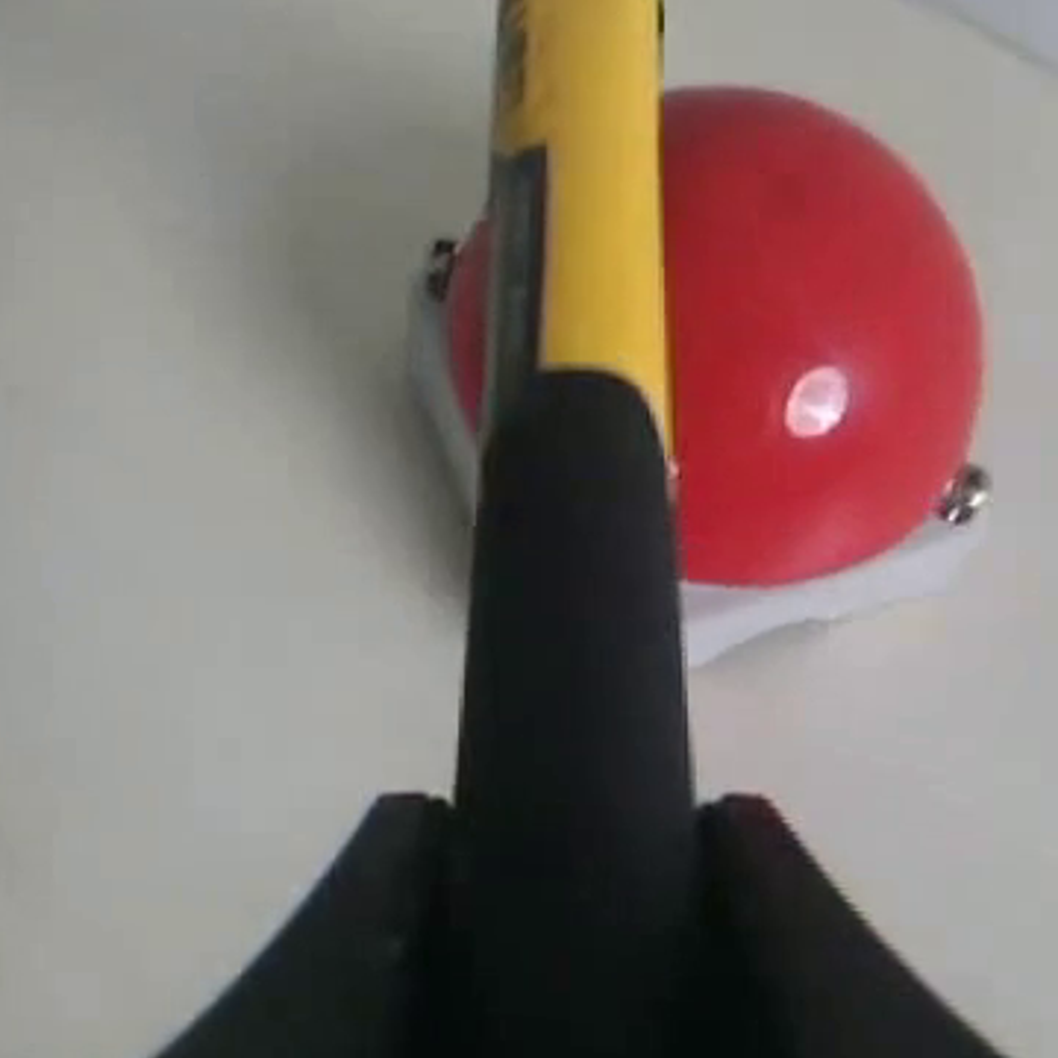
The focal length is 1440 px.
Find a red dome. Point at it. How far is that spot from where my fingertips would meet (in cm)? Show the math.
Where the fingertips would meet: at (585, 901), depth: about 12.0 cm
Red dome: at (821, 292), depth: about 21.6 cm
Ahead = object depth - fingertip depth = 21.6 - 12.0 = 9.6 cm
Right of the fingertips: about 3.6 cm
Down from the fingertips: about -6.4 cm
Straight-line distance = sqrt(ahead^2 + right^2 + down^2) = sqrt(9.6^2 + 3.6^2 + (-6.4)^2) = 12.1 cm
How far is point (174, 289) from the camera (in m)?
0.29
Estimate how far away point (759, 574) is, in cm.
23.7
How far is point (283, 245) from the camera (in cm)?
30.3
